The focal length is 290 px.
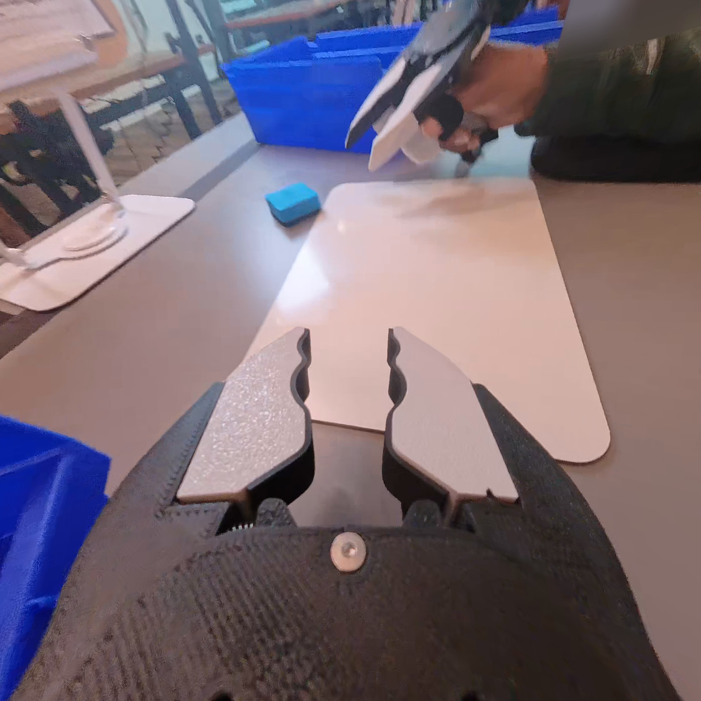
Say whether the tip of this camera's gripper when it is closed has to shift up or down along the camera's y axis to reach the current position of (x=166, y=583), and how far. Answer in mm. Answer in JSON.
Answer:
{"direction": "down", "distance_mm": 45}

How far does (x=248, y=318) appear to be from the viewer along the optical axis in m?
0.251

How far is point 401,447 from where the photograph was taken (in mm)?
73

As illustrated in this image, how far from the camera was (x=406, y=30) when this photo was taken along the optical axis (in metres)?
0.460

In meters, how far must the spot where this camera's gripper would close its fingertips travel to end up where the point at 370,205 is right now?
0.254

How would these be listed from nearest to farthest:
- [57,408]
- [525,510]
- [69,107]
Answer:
[525,510], [57,408], [69,107]

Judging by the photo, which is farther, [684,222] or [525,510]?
[684,222]

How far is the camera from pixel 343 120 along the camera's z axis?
41.2 centimetres

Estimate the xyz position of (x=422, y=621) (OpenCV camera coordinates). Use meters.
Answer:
(0.010, 0.039, 0.042)

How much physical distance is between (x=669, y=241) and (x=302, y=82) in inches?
17.89

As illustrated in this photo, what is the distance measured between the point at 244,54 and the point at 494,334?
199.64 inches

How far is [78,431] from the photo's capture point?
0.669 feet

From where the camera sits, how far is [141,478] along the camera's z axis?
0.065 meters

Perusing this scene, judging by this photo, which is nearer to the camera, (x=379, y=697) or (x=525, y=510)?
(x=379, y=697)

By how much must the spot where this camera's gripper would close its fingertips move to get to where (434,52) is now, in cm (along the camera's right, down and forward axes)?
(7.2, -24.6, 10.7)

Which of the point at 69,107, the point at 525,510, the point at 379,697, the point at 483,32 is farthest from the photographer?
the point at 69,107

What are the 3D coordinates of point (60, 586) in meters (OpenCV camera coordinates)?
(-0.113, 0.092, 0.115)

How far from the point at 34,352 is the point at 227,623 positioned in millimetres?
344

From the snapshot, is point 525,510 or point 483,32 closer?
point 525,510

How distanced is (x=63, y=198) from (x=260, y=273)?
77.03 inches

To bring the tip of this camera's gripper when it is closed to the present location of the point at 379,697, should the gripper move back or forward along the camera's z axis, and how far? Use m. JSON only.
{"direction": "back", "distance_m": 0.108}

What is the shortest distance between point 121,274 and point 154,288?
61mm

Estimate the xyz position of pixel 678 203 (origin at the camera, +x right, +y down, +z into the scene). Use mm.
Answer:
(300, -134, 269)

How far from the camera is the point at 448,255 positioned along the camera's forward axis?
265 millimetres

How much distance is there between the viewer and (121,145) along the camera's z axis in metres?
3.346

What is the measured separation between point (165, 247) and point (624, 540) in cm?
45.1

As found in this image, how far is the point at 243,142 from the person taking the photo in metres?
0.543
